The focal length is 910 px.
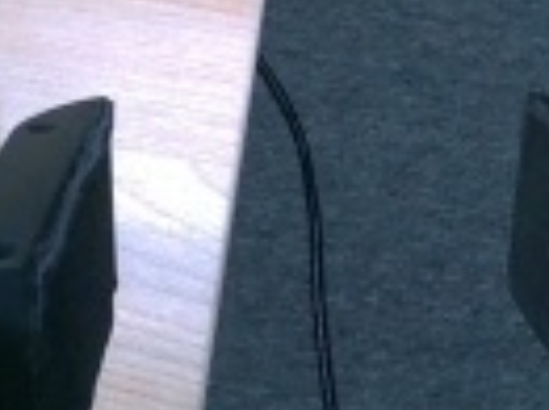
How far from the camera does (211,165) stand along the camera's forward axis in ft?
0.60

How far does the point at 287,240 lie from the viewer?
0.89 meters

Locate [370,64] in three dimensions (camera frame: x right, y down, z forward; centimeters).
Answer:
(10.3, -15.2, 97.2)

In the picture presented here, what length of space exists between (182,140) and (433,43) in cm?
84.5

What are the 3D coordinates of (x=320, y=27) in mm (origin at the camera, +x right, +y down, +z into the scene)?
(50, -195, 984)

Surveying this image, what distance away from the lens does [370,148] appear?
93.6 cm

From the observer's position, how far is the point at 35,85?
186mm

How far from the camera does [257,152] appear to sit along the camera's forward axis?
922 millimetres

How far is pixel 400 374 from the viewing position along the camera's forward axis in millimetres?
854

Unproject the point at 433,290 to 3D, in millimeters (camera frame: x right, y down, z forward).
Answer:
(150, 79, 887)

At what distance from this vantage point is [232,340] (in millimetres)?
850

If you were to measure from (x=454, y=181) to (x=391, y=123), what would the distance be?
0.09m

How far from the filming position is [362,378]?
0.85m

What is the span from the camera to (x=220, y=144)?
0.18 meters

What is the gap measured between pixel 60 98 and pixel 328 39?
81.6 centimetres
